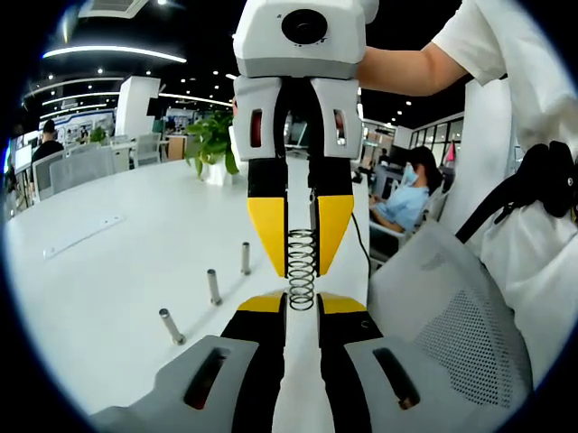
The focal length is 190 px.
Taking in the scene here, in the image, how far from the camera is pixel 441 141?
355.2 centimetres

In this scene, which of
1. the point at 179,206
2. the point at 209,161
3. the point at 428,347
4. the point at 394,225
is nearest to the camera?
the point at 428,347

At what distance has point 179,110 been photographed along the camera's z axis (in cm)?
478.7

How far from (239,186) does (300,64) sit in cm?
67.8

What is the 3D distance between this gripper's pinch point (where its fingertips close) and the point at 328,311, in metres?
0.036

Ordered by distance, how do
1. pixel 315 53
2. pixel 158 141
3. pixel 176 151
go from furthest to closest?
pixel 176 151, pixel 158 141, pixel 315 53

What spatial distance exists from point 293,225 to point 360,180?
0.883 m

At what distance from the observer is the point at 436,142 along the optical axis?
3795 millimetres

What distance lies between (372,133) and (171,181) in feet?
19.361

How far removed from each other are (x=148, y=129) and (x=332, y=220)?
5.584 meters

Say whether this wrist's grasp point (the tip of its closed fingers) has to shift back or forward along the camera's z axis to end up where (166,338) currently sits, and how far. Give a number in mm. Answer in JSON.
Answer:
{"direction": "forward", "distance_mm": 32}

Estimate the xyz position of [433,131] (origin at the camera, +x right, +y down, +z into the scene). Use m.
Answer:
(3.803, -2.225, 4.004)

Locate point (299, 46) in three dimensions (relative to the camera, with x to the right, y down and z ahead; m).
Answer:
(0.001, -0.084, 0.070)

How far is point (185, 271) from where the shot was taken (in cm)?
26.4

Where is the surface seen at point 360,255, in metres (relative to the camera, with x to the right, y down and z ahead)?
(0.142, 0.101, 0.403)

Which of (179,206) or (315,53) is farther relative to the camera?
(179,206)

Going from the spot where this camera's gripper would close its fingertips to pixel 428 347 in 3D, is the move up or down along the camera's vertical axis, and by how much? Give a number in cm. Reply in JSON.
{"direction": "down", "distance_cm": 9.6}

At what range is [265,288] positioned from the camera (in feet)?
0.896

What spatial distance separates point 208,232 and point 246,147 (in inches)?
13.50

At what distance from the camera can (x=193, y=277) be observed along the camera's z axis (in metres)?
0.257

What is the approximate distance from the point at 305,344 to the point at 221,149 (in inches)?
23.75

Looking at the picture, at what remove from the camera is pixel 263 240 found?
9.9 centimetres

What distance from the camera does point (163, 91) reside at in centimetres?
407.1

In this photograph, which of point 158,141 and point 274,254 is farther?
point 158,141

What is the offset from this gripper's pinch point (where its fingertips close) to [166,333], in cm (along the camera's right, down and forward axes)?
(-16.2, 9.0, 3.8)

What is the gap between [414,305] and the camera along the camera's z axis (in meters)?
0.204

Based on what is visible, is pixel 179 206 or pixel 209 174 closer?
pixel 179 206
